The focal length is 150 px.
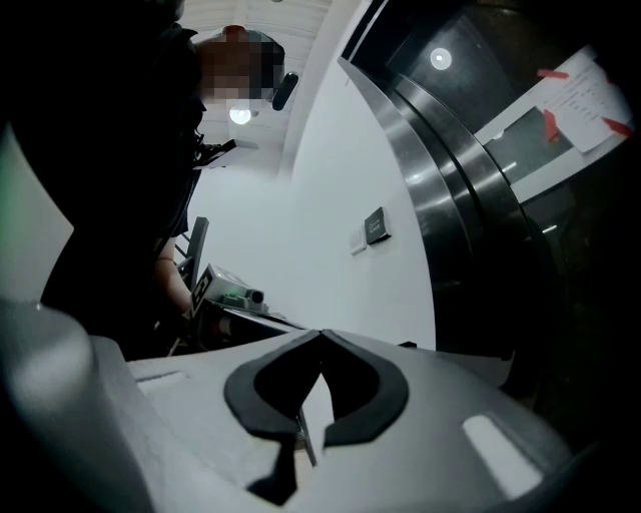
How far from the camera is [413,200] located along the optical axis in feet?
0.853

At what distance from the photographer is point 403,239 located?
0.336 metres

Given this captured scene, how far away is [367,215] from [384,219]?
0.345 feet

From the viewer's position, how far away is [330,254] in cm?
72.5

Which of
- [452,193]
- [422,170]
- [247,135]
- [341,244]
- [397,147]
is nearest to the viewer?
[452,193]

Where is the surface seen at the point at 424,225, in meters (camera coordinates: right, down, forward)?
(0.184, -0.054, 0.237)

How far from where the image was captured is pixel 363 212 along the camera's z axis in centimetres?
50.6

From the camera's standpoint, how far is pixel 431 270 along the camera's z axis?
0.716ft

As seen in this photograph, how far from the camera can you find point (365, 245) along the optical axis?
0.466m

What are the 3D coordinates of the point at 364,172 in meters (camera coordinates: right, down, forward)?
(0.162, -0.317, 0.522)

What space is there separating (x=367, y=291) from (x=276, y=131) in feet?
14.361

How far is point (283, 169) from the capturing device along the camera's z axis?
3.244m

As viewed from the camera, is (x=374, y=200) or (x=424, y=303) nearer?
(x=424, y=303)

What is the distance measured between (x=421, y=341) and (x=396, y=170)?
43.2cm

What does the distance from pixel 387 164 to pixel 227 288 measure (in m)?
0.521

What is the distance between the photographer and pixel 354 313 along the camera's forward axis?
48.8cm

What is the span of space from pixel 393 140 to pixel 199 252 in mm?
2132

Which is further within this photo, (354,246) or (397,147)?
(354,246)

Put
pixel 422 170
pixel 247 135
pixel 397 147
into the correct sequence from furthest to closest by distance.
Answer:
pixel 247 135, pixel 397 147, pixel 422 170

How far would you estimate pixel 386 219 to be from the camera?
1.268 feet

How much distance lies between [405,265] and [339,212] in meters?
0.436

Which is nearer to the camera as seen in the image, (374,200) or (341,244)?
(374,200)

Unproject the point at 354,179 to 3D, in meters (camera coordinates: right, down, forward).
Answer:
(0.137, -0.321, 0.590)
